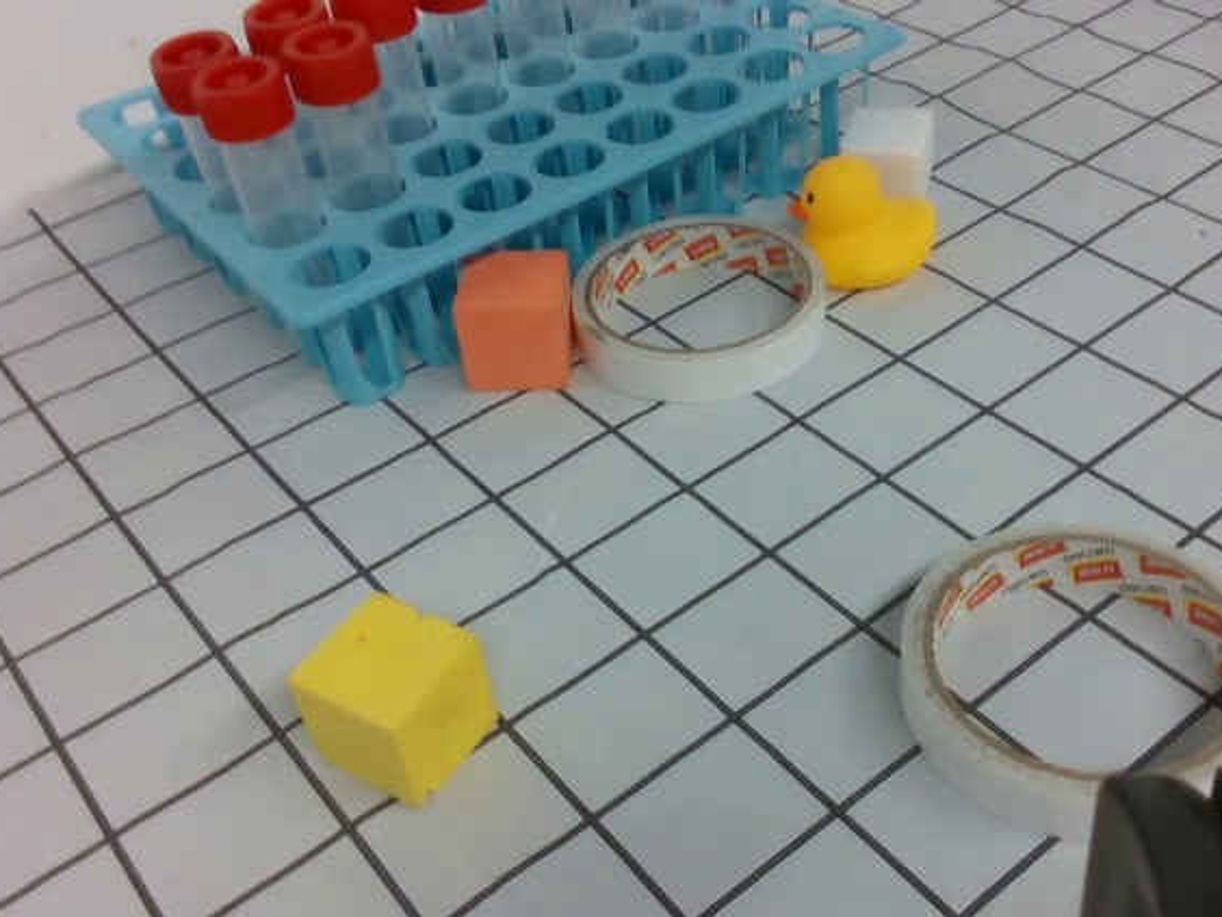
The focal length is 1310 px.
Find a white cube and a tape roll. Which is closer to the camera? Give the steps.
White cube: pixel (887, 135), depth ≈ 51.4 cm
Tape roll: pixel (709, 373), depth ≈ 44.4 cm
Depths: 44.4 < 51.4
Closer to the camera: tape roll
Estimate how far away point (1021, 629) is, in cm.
36.7
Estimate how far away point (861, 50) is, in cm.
51.7
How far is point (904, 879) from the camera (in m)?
0.31
